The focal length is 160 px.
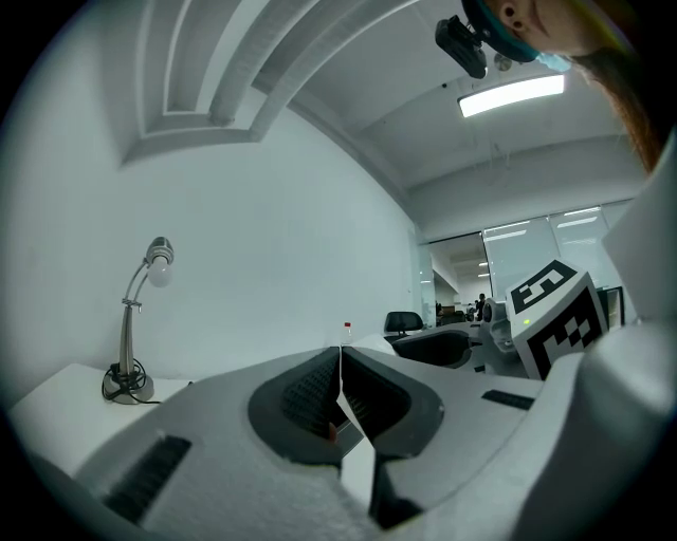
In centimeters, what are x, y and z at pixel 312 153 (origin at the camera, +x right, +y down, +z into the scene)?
(-18.2, -78.3, 92.9)

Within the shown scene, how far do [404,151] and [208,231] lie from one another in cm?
268.3

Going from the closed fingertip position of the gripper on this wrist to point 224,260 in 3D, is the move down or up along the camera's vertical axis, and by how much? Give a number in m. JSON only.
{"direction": "up", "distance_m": 0.088}

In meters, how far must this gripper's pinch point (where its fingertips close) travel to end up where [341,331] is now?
0.84

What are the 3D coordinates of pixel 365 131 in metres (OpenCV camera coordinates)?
(0.351, -1.883, 1.757)

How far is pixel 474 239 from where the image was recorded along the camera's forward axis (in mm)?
2495

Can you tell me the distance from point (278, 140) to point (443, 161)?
2.62 m

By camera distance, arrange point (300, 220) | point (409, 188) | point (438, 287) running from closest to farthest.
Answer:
point (300, 220) → point (409, 188) → point (438, 287)

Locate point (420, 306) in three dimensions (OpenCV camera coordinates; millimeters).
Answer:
(1022, 472, 1868)

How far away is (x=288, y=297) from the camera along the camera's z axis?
0.69m

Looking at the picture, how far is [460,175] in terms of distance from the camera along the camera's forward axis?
7.084 feet

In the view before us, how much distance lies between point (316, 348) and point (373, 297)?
59.2 centimetres

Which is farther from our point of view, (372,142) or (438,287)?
(438,287)

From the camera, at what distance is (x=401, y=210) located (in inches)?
75.62

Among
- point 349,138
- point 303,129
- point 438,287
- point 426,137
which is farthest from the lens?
point 438,287

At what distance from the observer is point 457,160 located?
6.386 feet

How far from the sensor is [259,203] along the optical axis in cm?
64.8

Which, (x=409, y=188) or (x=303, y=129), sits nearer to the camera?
(x=303, y=129)

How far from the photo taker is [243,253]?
58.0cm

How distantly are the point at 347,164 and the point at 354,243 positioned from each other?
2.348 feet

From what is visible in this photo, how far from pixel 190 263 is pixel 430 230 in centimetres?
295.5

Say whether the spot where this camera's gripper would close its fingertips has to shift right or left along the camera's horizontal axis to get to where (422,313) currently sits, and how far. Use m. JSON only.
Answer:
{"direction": "right", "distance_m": 1.052}

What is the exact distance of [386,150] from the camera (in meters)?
2.02

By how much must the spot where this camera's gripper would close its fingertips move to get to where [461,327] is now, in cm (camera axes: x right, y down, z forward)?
(13.1, 1.2, 4.0)

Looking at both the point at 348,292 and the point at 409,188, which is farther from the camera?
the point at 409,188

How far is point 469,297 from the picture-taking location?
12.881 ft

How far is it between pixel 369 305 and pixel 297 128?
135.5 centimetres
